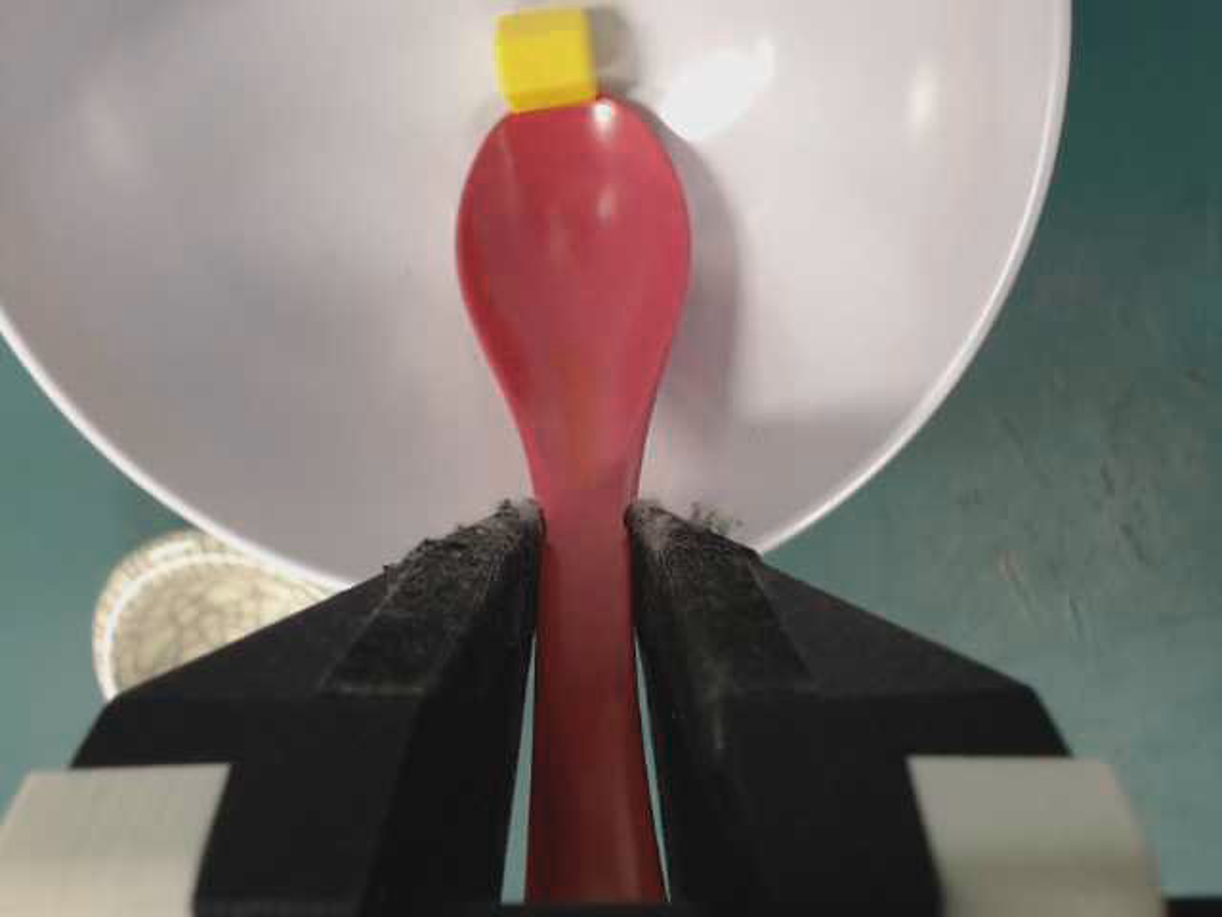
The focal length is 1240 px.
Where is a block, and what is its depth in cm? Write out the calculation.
Pixel: (545, 56)
Edges: (499, 65), (590, 52)
Size in pixels = sqrt((590 - 499)^2 + (65 - 52)^2) = 92 px
Actual size: about 1.4 cm
Depth = focal length * actual size / size in pixels = 1240 * 1.4 / 92 = 18.9 cm
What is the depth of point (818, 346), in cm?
18.1
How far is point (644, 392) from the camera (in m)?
0.173
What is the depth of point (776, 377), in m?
0.185
